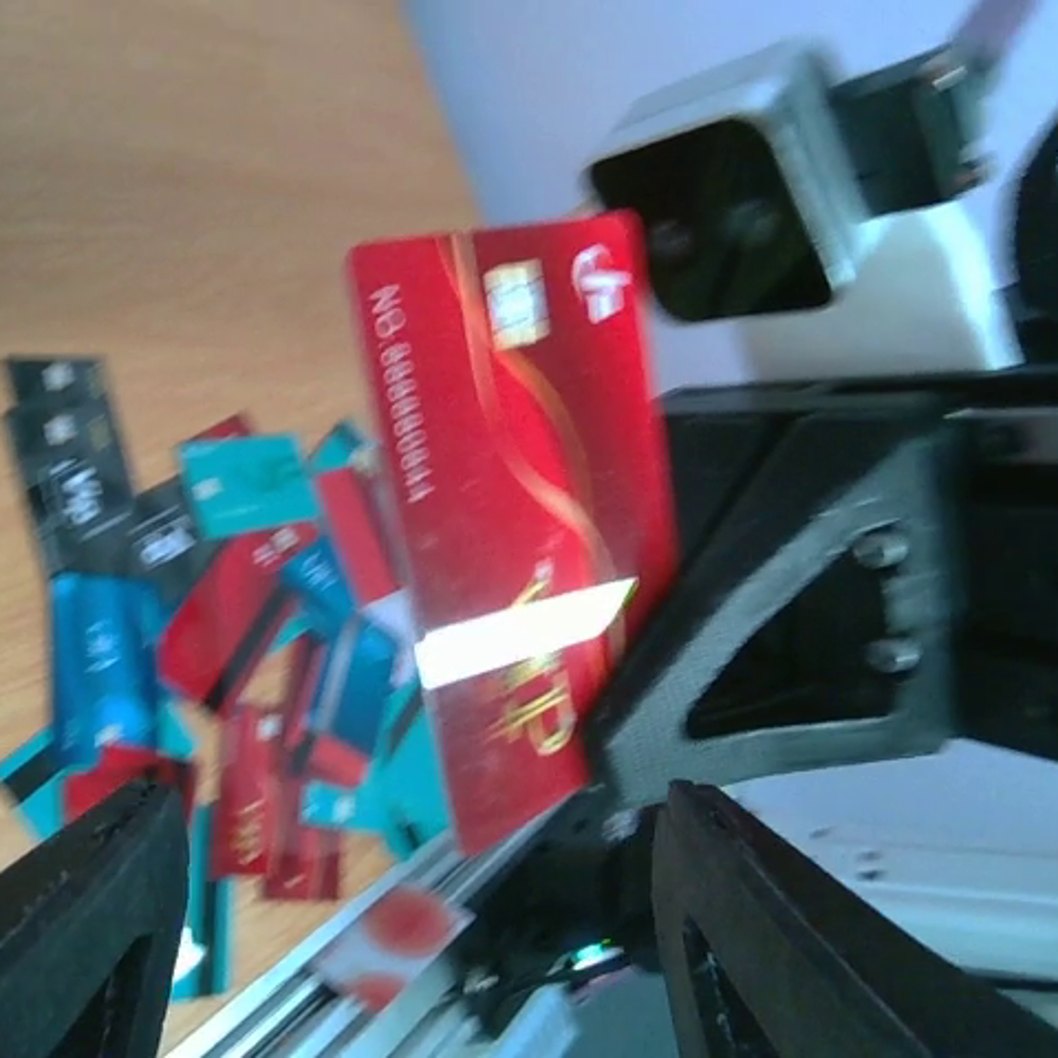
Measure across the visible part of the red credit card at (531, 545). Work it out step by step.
Physical size ≈ 8.6 cm
Edges: (492, 230), (564, 799)
Size in the image = √((564 − 492)² + (799 − 230)²) = 574 px
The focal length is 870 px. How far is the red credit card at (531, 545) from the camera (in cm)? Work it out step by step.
Distance from the camera = focal length × physical size / size in the image = 870 × 8.6 / 574 = 13.0 cm
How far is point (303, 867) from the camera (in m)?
0.45
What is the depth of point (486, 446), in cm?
12.0
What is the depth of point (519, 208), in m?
0.78
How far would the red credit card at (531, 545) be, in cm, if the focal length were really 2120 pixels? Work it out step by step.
Distance from the camera = focal length × physical size / size in the image = 2120 × 8.6 / 574 = 31.8 cm
